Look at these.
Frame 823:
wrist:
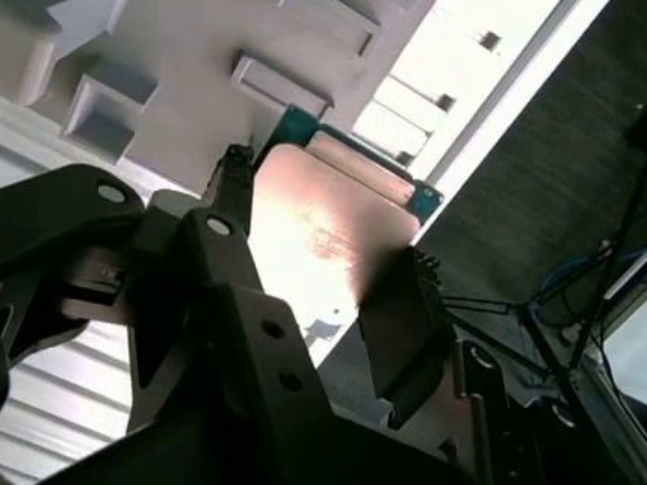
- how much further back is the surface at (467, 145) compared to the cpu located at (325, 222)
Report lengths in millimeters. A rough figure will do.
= 222
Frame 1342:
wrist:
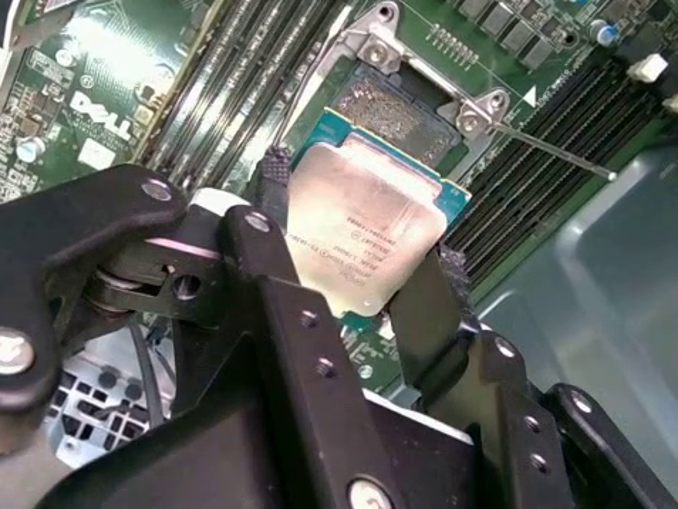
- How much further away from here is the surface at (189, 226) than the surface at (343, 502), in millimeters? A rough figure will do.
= 49
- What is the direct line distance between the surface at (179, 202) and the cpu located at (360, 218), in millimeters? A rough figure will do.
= 53
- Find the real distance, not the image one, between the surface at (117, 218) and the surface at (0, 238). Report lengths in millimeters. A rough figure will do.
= 20
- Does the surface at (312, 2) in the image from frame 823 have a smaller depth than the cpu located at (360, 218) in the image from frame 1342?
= No
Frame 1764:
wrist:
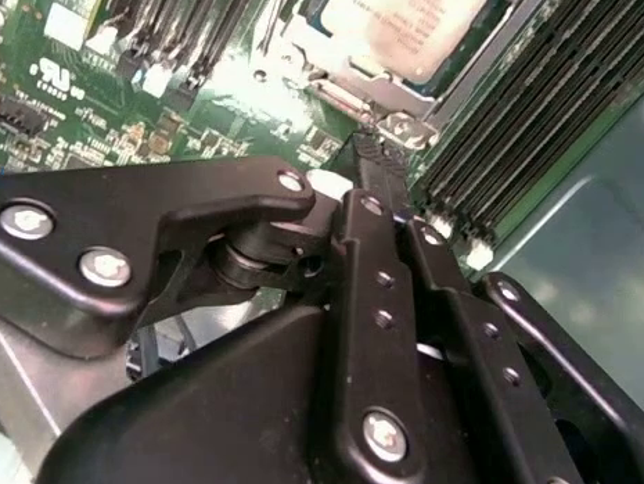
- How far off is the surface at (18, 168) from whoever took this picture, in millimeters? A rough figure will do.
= 220
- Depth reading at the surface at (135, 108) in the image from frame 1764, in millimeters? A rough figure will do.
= 203
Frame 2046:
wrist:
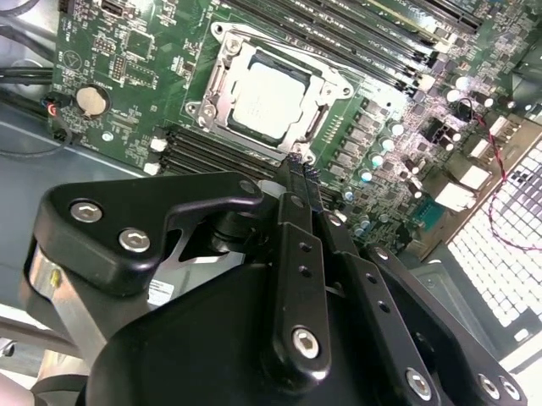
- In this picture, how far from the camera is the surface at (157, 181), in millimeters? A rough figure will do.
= 92
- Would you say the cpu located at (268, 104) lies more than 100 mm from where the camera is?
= Yes
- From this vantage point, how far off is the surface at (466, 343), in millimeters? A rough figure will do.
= 87
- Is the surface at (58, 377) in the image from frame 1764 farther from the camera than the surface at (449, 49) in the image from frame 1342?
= No
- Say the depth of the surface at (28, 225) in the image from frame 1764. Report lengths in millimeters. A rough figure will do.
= 69
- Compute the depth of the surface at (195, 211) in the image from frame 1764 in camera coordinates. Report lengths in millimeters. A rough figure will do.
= 91
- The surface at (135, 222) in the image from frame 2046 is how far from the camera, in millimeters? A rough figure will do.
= 75
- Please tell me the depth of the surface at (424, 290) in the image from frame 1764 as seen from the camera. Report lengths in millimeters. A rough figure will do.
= 109
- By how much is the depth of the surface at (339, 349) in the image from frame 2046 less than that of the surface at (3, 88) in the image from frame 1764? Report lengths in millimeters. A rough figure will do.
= 127
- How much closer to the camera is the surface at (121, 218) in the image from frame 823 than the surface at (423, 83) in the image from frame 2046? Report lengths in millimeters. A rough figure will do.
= 112
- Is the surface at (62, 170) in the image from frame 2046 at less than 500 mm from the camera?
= Yes
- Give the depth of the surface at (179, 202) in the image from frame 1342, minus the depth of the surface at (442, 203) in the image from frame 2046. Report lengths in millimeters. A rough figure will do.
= -136
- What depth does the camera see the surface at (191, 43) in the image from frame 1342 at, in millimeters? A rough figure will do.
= 214
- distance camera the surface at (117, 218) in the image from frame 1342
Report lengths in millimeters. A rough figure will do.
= 90
